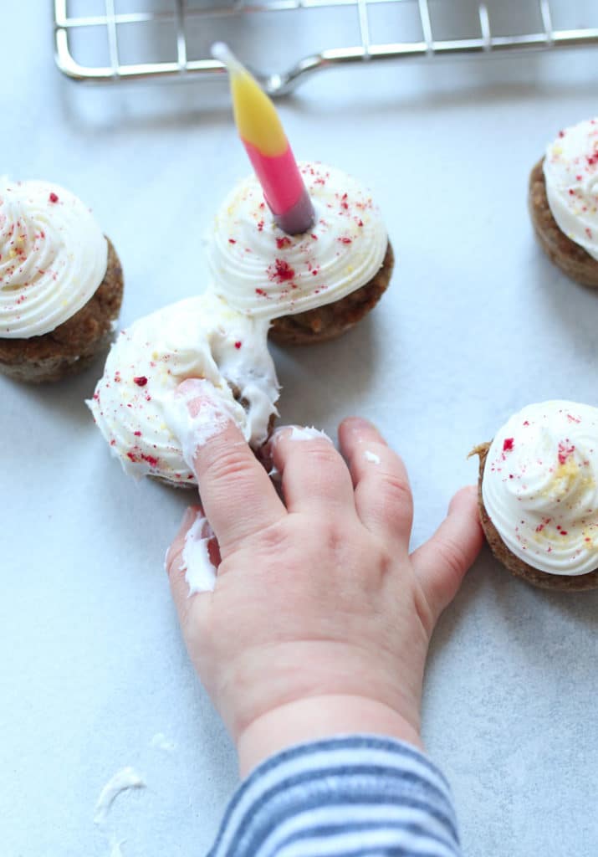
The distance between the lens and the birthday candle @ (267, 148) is 0.286 m.
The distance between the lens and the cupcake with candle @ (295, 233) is 0.314 m.
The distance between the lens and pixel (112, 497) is 0.330 m.
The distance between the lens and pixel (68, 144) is 0.360 m.
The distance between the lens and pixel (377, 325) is 0.342 m.
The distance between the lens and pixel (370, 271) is 0.319 m.
